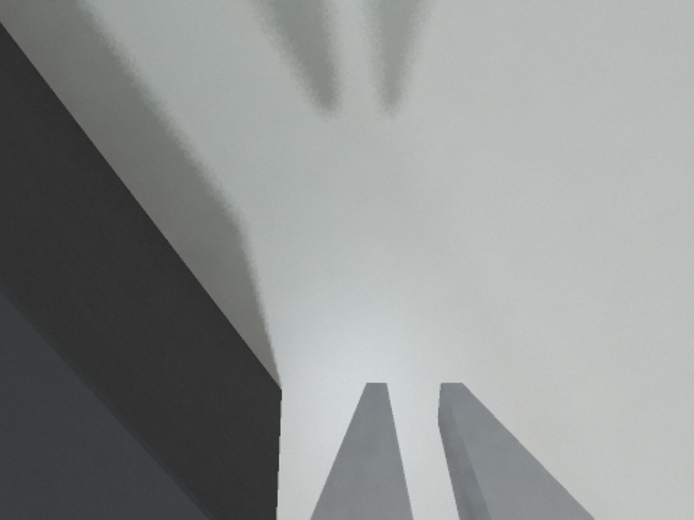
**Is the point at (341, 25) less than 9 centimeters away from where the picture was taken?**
no

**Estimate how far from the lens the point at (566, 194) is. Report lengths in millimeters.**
Maybe 193 millimeters.

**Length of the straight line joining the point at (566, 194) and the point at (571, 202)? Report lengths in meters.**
roughly 0.003 meters

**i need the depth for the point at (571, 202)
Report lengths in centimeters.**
It's 19.4 centimeters away.

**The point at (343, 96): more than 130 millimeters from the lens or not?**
yes

